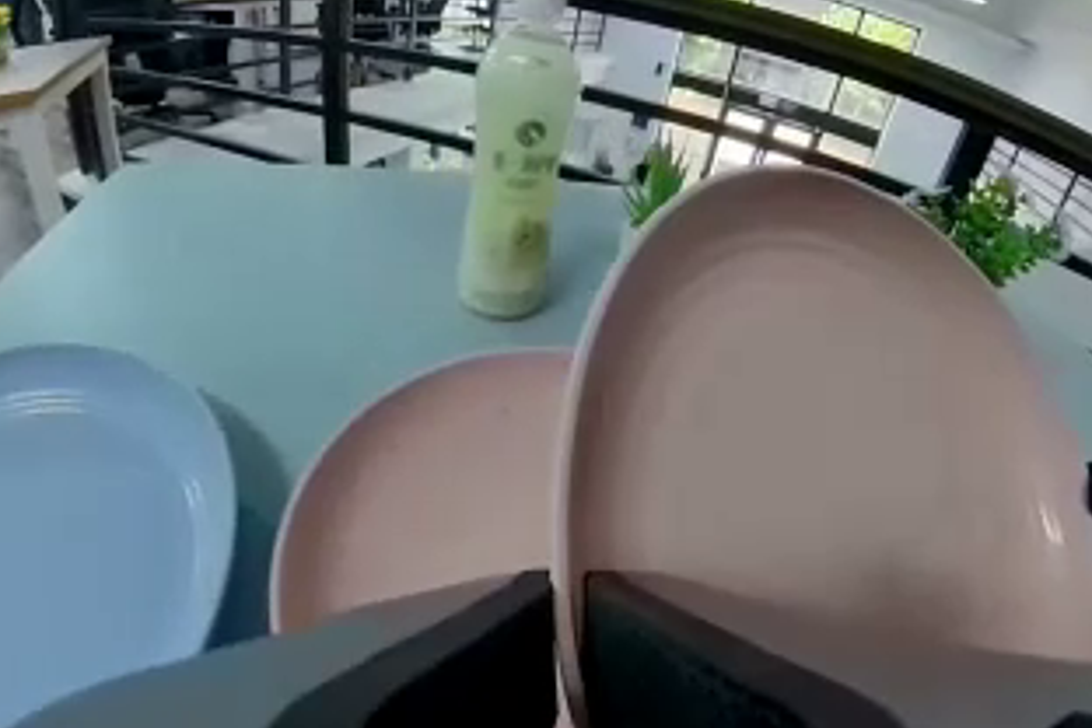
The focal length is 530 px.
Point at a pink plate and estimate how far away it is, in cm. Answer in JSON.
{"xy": [432, 488], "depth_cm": 23.3}
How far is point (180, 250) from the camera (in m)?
0.373
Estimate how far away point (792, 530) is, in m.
0.139
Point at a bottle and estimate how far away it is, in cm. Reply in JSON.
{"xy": [526, 85], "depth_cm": 28.6}
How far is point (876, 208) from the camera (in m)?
0.161
